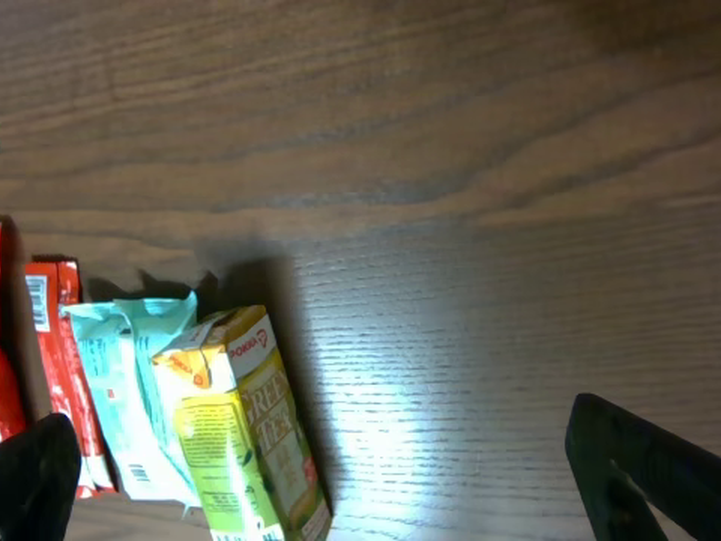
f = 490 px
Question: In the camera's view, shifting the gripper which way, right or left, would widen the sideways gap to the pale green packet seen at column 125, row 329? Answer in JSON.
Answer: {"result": "right"}

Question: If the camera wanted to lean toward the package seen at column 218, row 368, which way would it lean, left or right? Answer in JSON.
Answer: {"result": "left"}

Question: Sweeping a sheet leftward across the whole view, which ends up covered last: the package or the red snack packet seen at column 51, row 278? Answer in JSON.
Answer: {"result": "the red snack packet"}

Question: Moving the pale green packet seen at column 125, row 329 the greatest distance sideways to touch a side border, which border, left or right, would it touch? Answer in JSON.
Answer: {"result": "right"}

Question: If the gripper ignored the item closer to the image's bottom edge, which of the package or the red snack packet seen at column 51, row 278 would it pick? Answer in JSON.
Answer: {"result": "the red snack packet"}

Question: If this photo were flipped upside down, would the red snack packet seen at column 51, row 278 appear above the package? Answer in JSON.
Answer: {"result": "no"}

